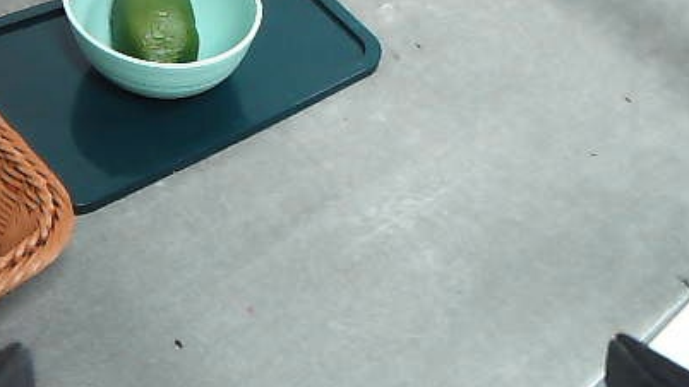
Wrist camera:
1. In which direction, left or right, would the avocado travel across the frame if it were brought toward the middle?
Right
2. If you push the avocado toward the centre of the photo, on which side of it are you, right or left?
Left
